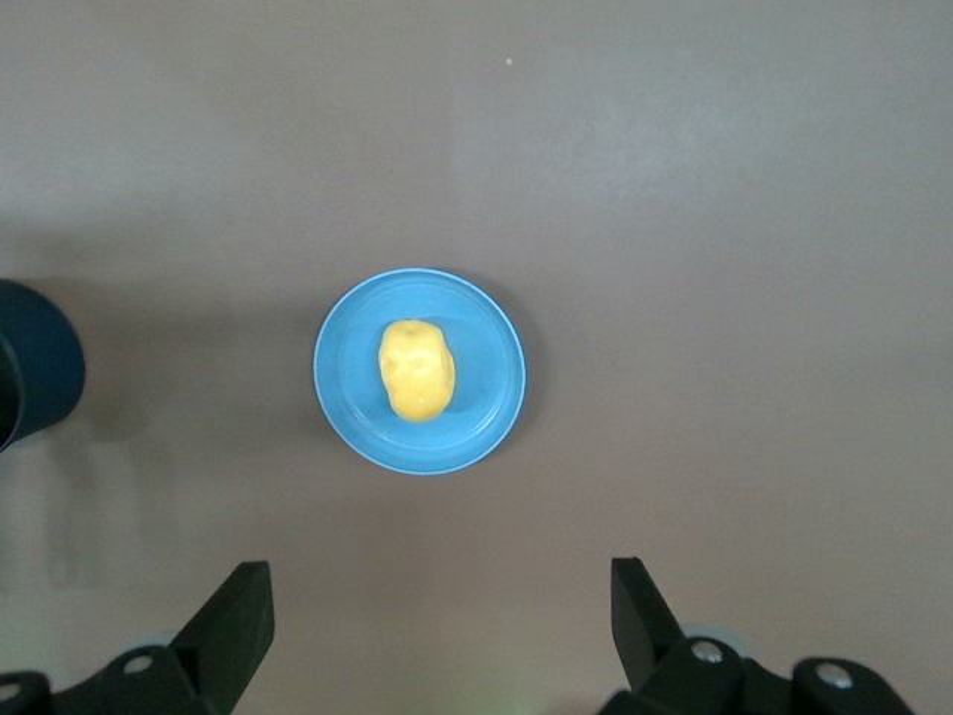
What's the approach-axis offset to the potato @ (416, 370) from the fingertips in mm? Leave out the unit. Answer: 328
How far does the hand have to reach forward to get level with the plate @ (483, 404) in mm? Leave out the unit. Answer: 379
Find the gripper displacement, left-right and up-down in the camera view, that aligns it with the potato @ (416, 370). Answer in mm. Leave out the unit. Positive means right and down. Answer: (-40, -13)
Lateral offset, tool tip to the plate @ (483, 404) in mm? Leave out the unit. Positive means right. Answer: 17
